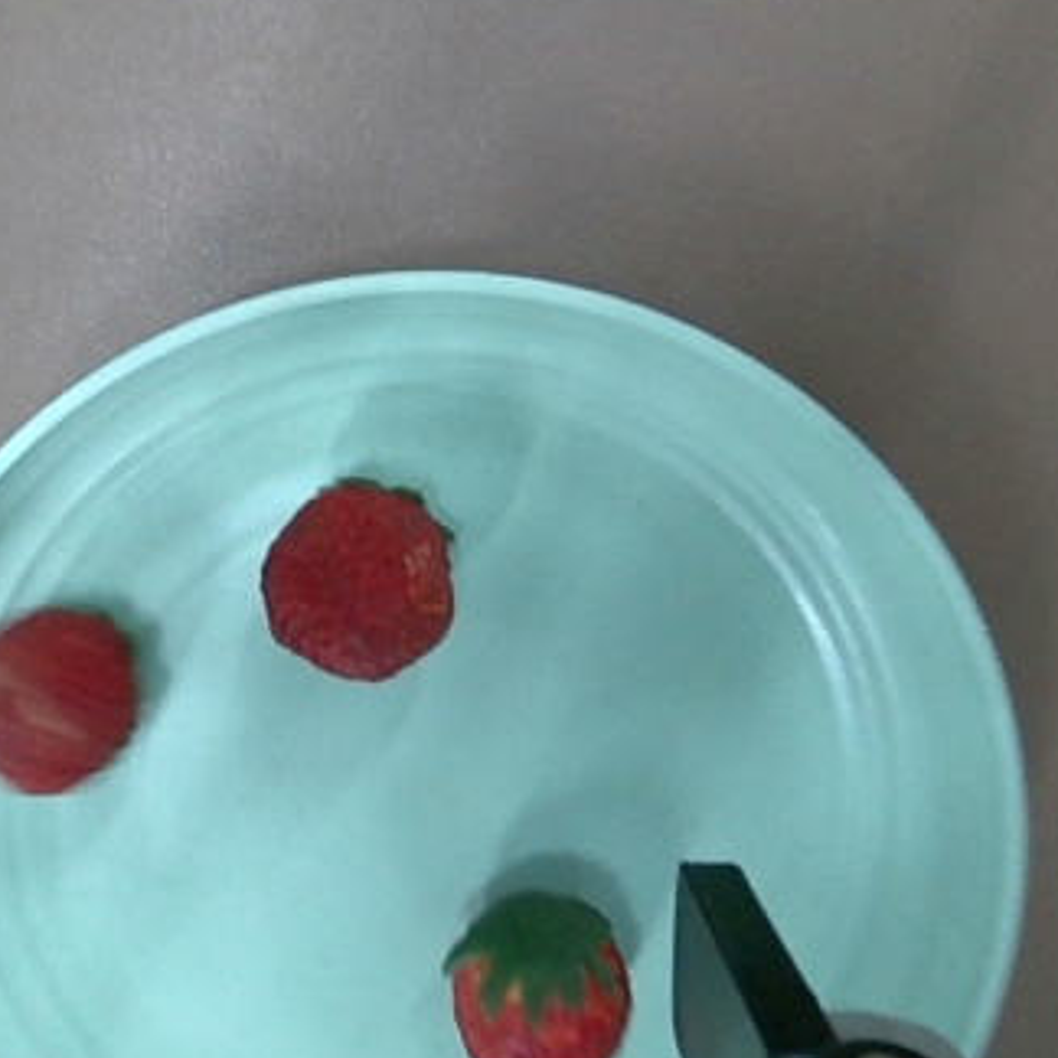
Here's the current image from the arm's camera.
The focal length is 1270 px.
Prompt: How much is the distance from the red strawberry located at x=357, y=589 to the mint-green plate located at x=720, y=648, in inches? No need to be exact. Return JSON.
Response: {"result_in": 3}

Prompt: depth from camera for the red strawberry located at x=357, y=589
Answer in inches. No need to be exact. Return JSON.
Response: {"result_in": 8}

